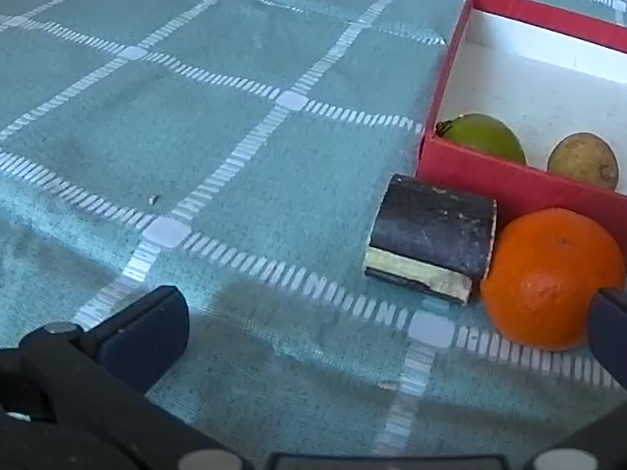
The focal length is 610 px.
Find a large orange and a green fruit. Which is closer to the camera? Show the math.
Large orange: at (551, 262), depth ~ 16.0 cm
Green fruit: at (484, 133), depth ~ 20.7 cm
Comparison: 16.0 < 20.7
Answer: large orange
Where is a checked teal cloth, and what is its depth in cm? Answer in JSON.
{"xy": [190, 93], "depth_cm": 25.8}
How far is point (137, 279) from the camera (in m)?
0.166
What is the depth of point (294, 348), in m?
0.156
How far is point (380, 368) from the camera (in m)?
0.156
